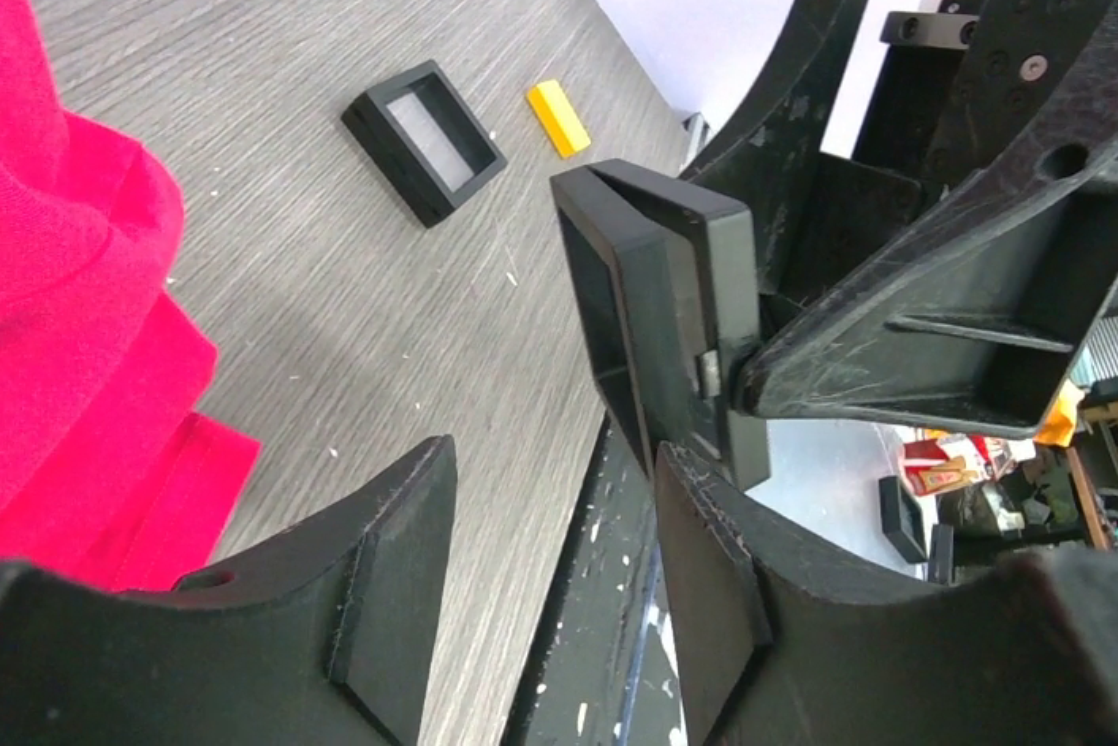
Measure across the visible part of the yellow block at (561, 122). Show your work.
Physical size ~ 5.1 cm
Edges: (539, 84), (578, 151)
Apparent size = sqrt((578 - 539)**2 + (151 - 84)**2) = 78 px
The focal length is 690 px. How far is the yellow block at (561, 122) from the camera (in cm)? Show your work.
Depth = focal length * physical size / apparent size = 690 * 5.1 / 78 = 45.1 cm
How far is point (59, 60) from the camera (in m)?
0.240
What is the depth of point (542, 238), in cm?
42.9
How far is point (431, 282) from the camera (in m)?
0.344
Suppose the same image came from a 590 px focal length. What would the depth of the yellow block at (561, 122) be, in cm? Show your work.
Depth = focal length * physical size / apparent size = 590 * 5.1 / 78 = 38.6 cm
